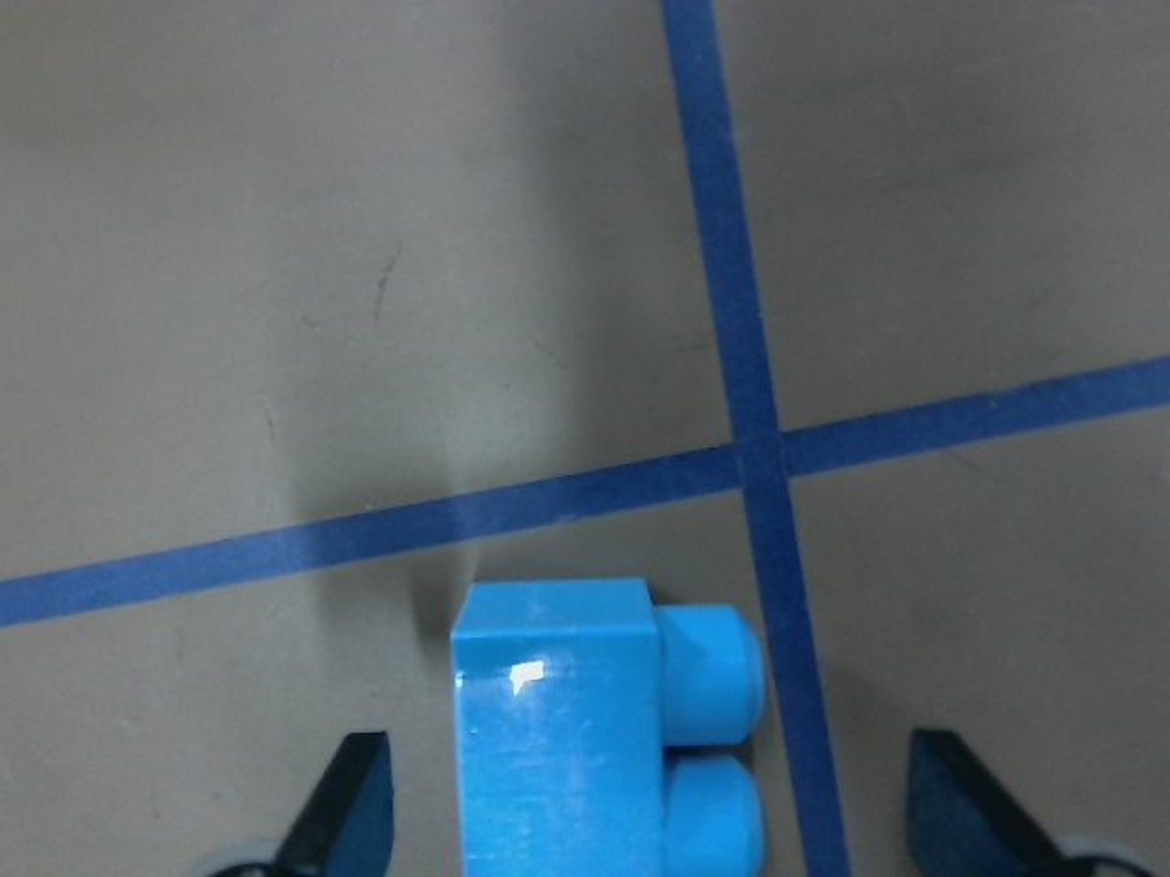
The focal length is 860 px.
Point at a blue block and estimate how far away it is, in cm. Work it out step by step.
Location: (582, 680)
Edge pixels: (456, 728), (750, 728)
Size in the image = 750 - 456 = 294 px
Physical size: about 5.6 cm
Depth = focal length * physical size / size in the image = 860 * 5.6 / 294 = 16.4 cm
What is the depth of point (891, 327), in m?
0.178
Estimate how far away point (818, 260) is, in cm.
17.6
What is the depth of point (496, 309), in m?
0.178
